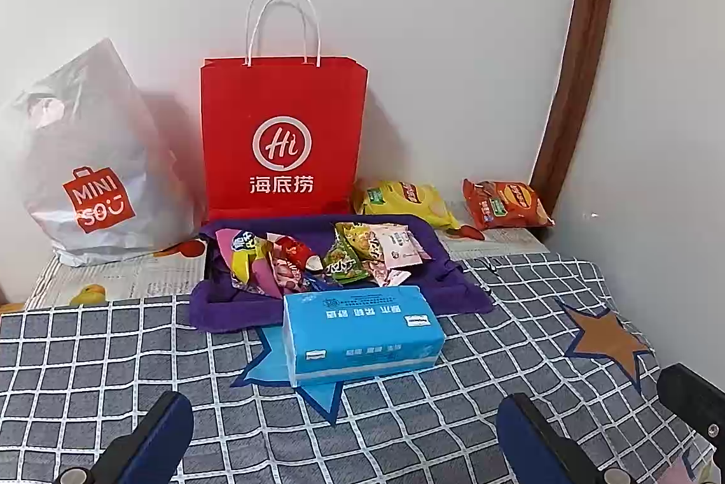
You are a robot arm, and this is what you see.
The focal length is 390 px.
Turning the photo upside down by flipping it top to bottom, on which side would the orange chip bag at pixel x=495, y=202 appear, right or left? Right
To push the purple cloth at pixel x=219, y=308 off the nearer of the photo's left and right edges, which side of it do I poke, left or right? Right
